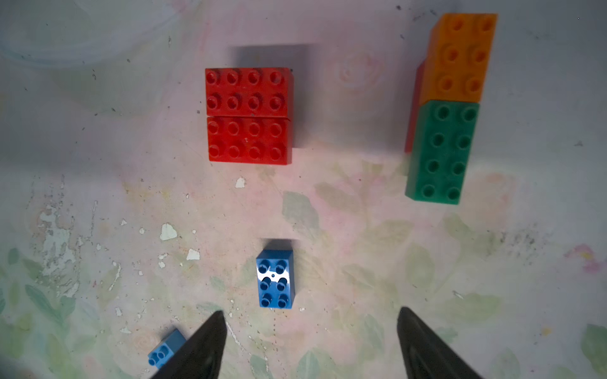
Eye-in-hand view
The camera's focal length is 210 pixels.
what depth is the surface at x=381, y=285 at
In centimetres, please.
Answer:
About 20.8 cm.
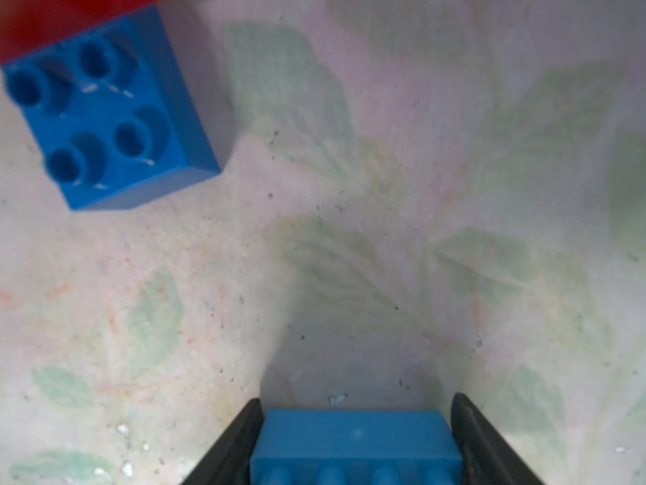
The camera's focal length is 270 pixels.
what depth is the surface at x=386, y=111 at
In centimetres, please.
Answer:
About 8.3 cm.
